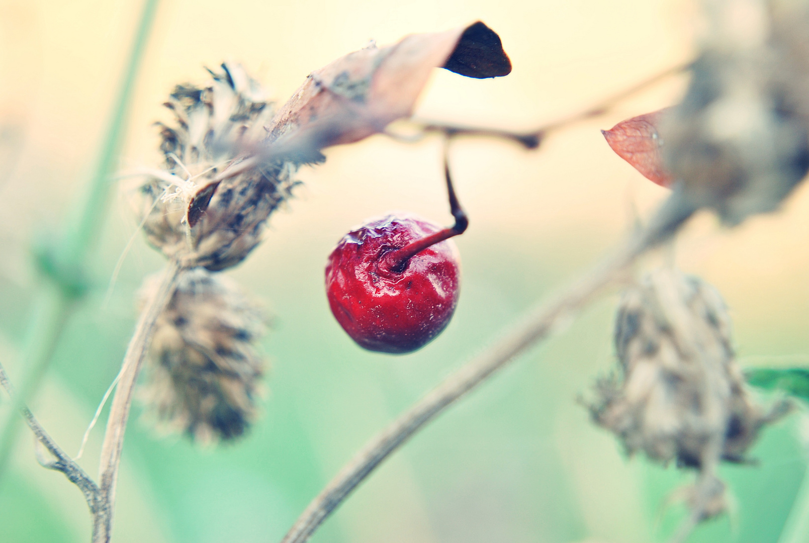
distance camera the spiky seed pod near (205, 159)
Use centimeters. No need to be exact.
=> 4 centimeters
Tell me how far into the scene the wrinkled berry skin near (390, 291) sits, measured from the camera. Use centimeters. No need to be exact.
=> 4 centimeters
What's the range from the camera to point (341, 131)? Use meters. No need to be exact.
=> 0.03 meters
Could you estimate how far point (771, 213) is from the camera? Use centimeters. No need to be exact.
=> 3 centimeters
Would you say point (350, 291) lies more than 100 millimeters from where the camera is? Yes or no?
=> no
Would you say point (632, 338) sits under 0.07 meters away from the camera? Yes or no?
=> yes
